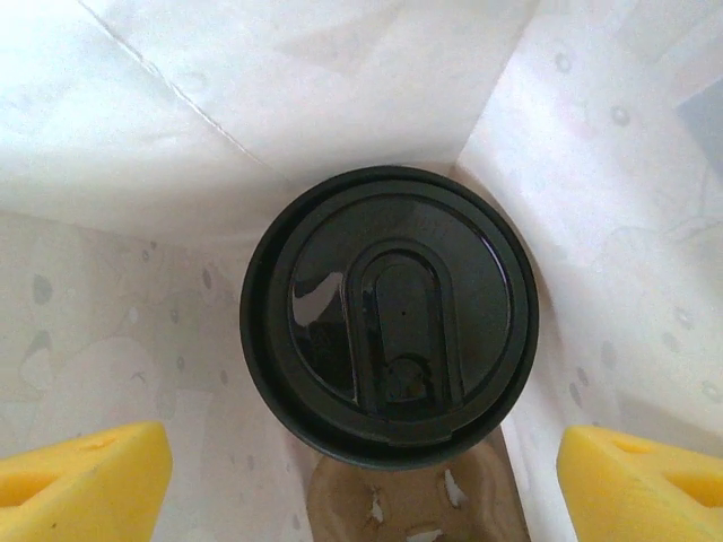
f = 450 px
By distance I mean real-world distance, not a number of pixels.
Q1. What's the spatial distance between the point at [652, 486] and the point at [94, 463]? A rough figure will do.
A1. around 9 centimetres

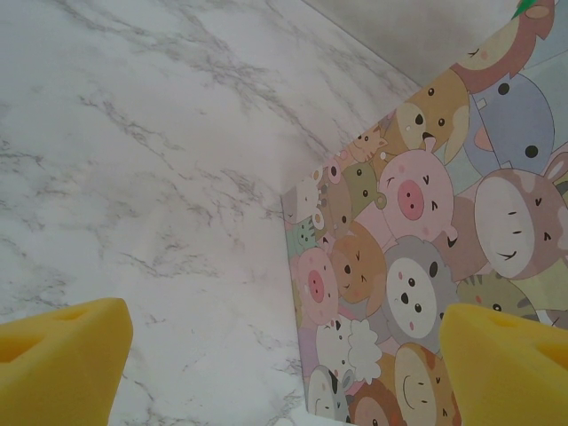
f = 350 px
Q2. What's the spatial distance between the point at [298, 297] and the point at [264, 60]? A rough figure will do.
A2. around 29 centimetres

